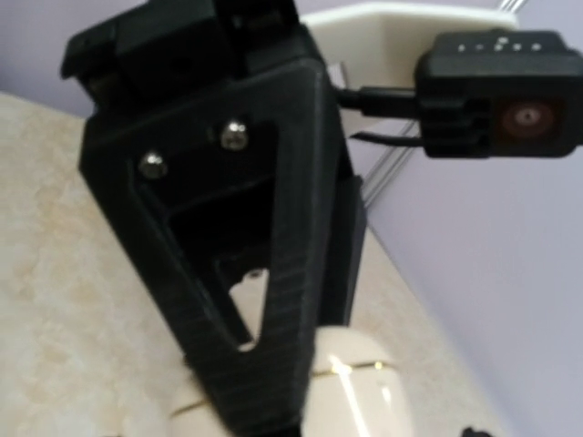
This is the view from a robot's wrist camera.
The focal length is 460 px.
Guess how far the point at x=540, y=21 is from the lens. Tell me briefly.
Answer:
The distance from the camera to the point at x=540, y=21 is 70.4 cm.
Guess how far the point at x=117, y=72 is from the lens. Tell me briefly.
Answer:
The distance from the camera to the point at x=117, y=72 is 11.3 cm.
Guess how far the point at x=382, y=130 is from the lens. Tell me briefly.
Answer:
The distance from the camera to the point at x=382, y=130 is 87.1 cm.
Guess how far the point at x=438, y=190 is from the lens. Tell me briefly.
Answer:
The distance from the camera to the point at x=438, y=190 is 81.1 cm.
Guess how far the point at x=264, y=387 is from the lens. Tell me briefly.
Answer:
The distance from the camera to the point at x=264, y=387 is 8.5 cm.
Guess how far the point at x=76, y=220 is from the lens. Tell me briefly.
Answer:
The distance from the camera to the point at x=76, y=220 is 44.2 cm.
